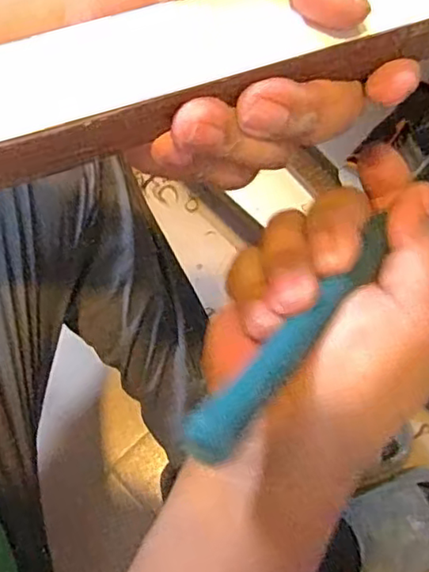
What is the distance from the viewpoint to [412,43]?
0.220 metres

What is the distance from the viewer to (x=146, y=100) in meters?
0.189

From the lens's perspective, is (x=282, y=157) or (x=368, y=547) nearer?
(x=282, y=157)

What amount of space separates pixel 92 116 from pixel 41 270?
31.4 centimetres

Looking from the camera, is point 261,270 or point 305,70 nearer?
point 305,70

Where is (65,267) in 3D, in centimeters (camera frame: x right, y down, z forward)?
(-12.1, -1.4, 49.3)

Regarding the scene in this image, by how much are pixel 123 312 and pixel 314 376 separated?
34.3 cm

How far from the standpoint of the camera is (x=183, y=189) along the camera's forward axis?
2.698ft

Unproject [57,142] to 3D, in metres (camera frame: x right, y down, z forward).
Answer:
(-0.047, -0.042, 0.186)

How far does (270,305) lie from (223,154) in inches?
2.12

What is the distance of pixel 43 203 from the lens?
47.8cm

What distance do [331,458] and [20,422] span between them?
0.279 m

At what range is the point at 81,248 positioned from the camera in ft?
1.656

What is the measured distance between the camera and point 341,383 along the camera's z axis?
0.211 m

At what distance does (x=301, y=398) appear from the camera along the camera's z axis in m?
0.216

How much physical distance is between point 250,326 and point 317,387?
32 mm

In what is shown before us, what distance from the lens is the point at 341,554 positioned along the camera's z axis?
0.584 m

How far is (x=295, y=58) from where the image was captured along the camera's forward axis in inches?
7.95

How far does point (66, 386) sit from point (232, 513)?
1.797 feet

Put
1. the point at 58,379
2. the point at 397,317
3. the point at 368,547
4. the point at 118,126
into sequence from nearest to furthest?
the point at 118,126 < the point at 397,317 < the point at 368,547 < the point at 58,379

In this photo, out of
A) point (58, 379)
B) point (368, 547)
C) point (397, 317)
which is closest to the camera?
point (397, 317)

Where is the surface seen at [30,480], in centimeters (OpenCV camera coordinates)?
(-12.8, 13.6, 41.1)

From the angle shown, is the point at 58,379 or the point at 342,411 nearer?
the point at 342,411
